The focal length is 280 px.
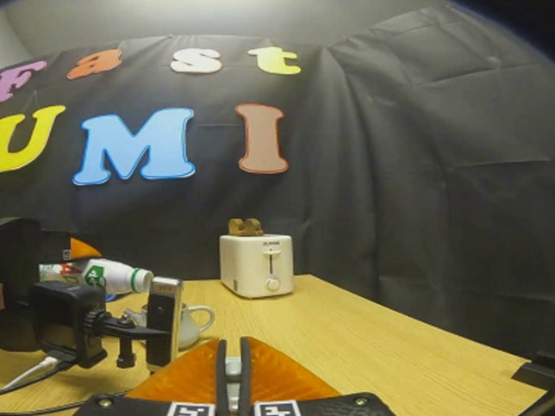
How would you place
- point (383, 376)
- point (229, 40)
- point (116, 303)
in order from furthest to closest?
point (229, 40)
point (116, 303)
point (383, 376)

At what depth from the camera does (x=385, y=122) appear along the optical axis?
795mm

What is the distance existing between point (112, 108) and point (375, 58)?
94.0cm

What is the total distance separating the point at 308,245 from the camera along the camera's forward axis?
2.832 feet

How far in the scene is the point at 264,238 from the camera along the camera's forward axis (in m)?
0.58

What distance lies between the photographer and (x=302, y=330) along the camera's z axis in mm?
371

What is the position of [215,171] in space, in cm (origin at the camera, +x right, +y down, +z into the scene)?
(-18.0, -12.4, 79.2)

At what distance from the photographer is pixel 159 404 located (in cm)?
5.6

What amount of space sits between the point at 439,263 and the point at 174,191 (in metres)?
0.77

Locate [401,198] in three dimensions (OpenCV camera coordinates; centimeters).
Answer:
(35.7, -3.9, 73.5)

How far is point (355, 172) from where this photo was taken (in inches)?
32.93

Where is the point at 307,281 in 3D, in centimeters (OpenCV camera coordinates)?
(9.0, 23.0, 75.1)

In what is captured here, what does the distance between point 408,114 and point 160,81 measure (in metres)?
0.83

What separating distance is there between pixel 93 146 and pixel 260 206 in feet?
1.87

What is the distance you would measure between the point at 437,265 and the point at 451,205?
0.586 ft

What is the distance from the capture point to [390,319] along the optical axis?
39.1 centimetres

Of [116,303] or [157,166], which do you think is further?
[157,166]

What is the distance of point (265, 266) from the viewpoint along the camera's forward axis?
0.56 metres

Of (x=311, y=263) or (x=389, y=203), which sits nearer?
(x=389, y=203)

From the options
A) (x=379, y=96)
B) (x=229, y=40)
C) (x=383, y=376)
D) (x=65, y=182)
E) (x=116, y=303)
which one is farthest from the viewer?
(x=229, y=40)

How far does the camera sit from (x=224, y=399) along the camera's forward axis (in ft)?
0.23

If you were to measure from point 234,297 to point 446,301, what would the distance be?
0.56 metres

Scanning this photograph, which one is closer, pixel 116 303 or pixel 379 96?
pixel 116 303
